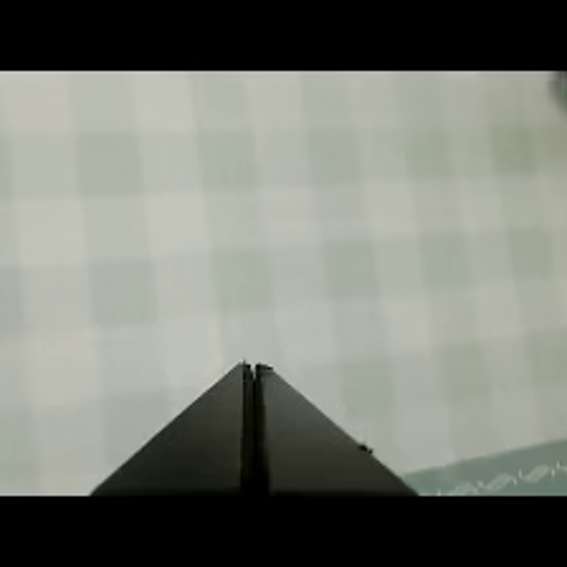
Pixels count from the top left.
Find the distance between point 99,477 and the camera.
0.358 m
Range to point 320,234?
0.420 m
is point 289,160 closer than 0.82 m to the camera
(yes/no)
yes
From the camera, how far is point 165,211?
0.389 m
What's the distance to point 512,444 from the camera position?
0.441 m
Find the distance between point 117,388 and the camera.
0.369 m
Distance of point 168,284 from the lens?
0.386 m
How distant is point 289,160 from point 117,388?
0.189 m
